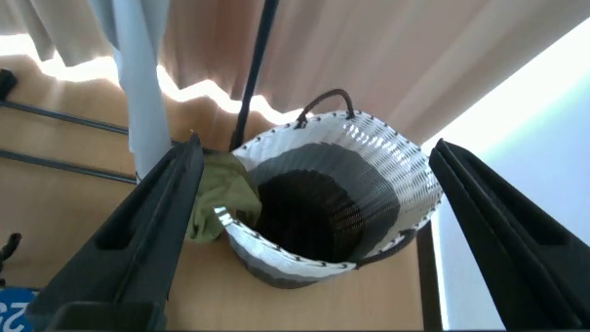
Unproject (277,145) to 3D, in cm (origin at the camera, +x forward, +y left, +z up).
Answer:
(73.9, 4.0, 4.6)

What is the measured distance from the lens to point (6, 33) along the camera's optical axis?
35.39 inches

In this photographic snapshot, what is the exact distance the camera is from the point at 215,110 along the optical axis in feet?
3.64

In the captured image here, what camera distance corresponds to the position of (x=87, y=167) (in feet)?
2.96

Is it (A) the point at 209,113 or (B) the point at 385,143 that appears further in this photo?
(A) the point at 209,113

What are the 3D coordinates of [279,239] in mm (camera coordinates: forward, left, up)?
(947, 46, -220)

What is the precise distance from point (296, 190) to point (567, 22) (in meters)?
0.80

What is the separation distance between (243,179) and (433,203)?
16.33 inches

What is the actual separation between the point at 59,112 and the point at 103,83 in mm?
156

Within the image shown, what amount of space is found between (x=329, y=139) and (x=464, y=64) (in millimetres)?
462

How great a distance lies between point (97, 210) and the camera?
0.87 metres

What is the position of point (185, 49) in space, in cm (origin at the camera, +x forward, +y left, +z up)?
(98.8, 34.2, 36.5)

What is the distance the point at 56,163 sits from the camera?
88.2cm

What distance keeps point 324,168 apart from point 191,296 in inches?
20.22

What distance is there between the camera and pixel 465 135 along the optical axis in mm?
1025

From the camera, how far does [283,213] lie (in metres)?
0.98

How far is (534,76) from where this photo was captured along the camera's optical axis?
0.83 metres

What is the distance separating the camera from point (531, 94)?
32.53 inches

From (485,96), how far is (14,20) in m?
1.39
